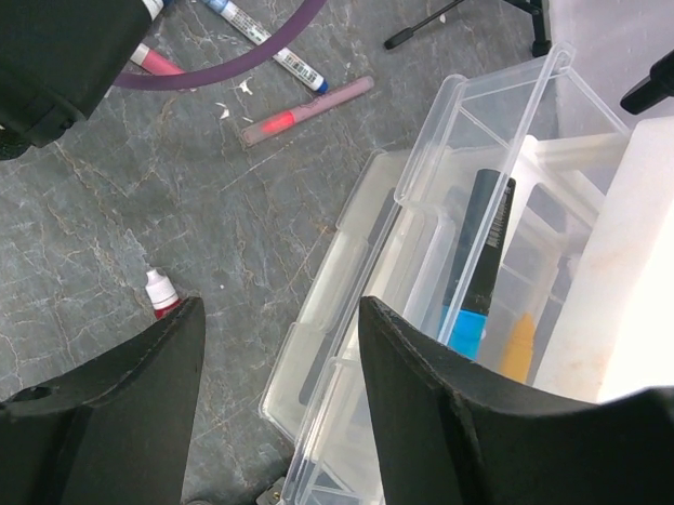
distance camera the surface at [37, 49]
10.8 centimetres.
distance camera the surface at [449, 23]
42.6 centimetres.
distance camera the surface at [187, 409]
11.8 centimetres.
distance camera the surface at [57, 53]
11.1 centimetres.
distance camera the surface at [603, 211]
22.2 centimetres.
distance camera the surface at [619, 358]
19.2 centimetres.
